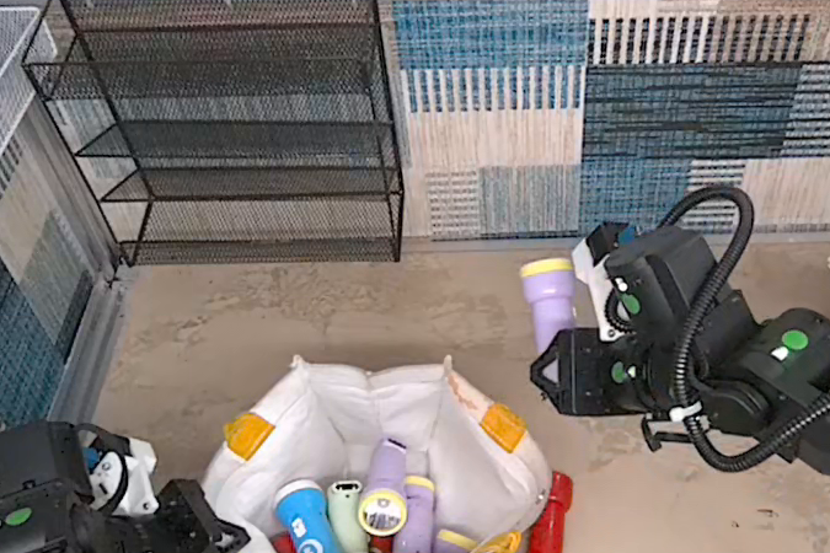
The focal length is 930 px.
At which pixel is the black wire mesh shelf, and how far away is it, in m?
(203, 137), 1.132 m
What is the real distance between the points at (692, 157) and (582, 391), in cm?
58.5
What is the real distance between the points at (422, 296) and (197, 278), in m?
0.293
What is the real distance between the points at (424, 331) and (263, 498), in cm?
34.6
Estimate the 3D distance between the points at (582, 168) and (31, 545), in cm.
81.1
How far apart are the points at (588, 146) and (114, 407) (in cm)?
64.6
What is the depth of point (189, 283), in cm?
120.9
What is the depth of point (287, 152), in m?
1.157
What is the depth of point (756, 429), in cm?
54.7
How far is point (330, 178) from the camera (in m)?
1.181
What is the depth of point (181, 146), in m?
1.145
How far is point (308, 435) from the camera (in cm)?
86.6
